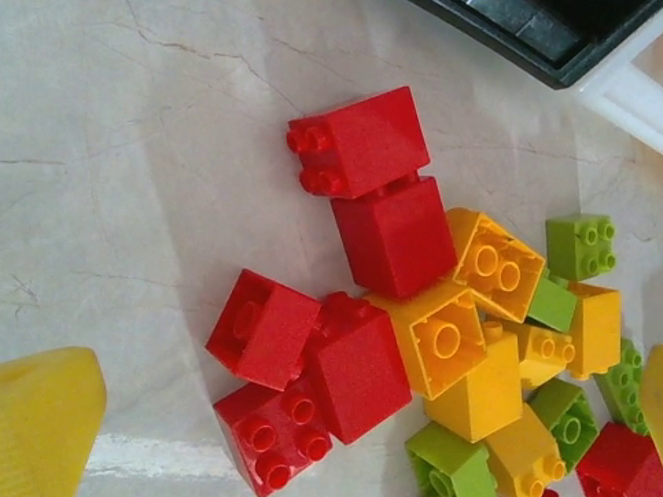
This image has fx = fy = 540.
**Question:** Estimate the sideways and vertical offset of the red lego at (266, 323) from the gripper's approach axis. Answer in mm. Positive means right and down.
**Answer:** -33, 48

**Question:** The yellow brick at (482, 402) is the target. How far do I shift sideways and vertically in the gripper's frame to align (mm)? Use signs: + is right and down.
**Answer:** 48, 115

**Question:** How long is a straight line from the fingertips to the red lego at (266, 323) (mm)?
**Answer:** 88

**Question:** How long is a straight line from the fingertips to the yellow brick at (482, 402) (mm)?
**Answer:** 155

